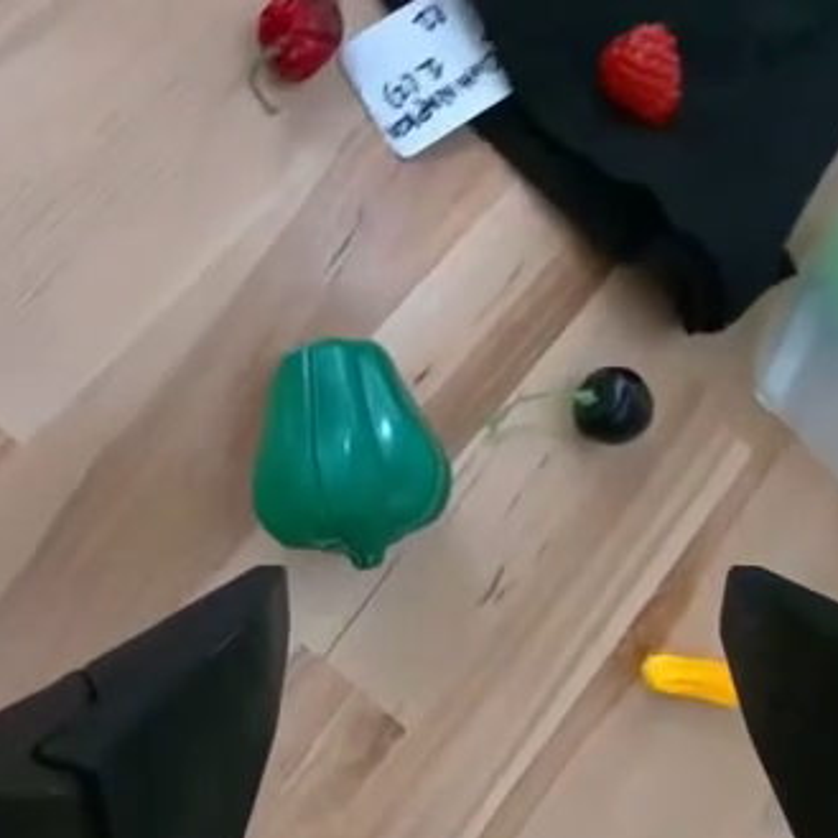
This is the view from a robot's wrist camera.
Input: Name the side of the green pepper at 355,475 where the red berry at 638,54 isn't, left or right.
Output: Left
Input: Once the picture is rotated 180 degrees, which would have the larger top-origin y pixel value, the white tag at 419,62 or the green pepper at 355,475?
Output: The white tag
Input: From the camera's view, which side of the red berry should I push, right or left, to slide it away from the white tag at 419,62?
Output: Left
